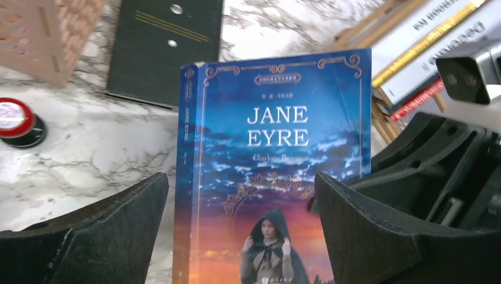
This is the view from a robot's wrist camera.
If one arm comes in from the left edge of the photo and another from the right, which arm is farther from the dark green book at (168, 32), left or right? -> right
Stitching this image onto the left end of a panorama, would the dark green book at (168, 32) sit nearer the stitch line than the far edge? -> no
